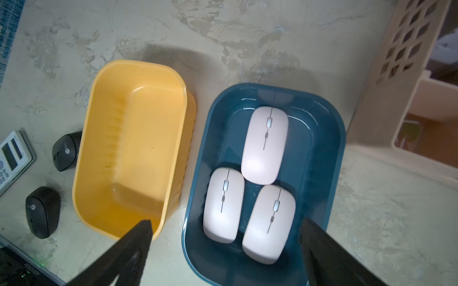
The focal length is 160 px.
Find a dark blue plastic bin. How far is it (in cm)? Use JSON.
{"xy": [220, 262], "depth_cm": 23.7}
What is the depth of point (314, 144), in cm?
24.2
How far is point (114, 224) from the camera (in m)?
0.260
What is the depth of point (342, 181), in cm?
23.9
